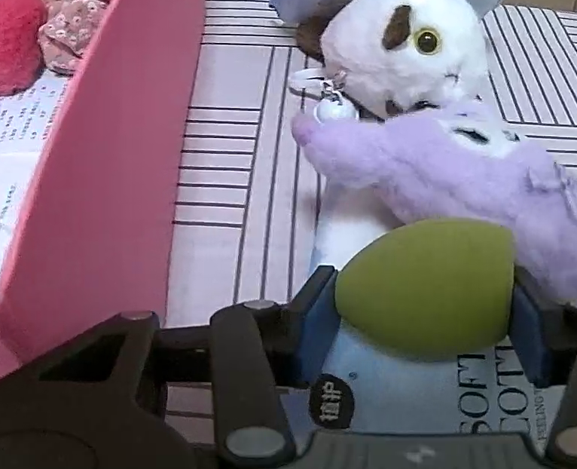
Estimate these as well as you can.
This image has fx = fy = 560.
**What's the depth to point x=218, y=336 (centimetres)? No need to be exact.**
approx. 10 centimetres

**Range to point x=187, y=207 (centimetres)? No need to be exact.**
approx. 24 centimetres

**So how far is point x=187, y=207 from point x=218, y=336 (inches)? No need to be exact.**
approx. 6 inches

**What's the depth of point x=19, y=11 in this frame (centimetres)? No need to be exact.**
approx. 28 centimetres

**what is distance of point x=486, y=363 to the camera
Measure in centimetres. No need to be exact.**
approx. 17 centimetres

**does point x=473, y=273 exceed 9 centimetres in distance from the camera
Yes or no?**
yes

